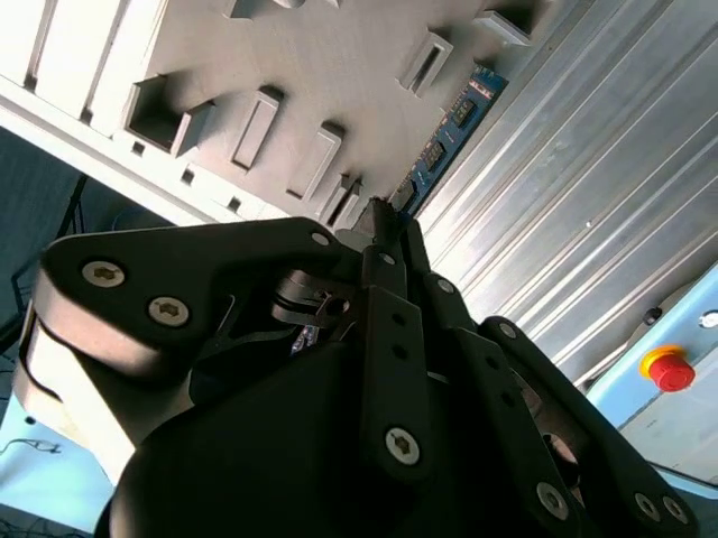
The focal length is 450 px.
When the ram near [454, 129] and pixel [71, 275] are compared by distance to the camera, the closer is pixel [71, 275].
